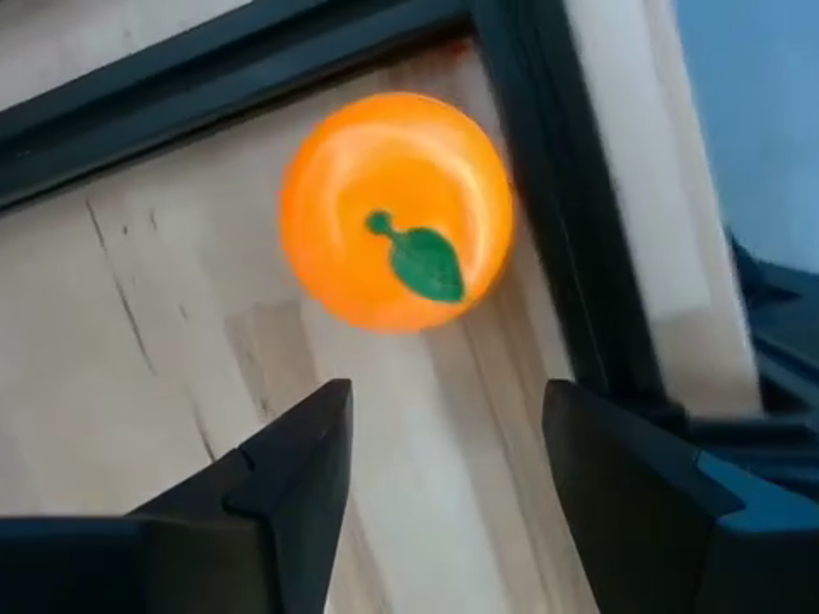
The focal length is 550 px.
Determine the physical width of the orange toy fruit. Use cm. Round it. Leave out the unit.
5
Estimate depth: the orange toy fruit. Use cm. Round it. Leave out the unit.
11
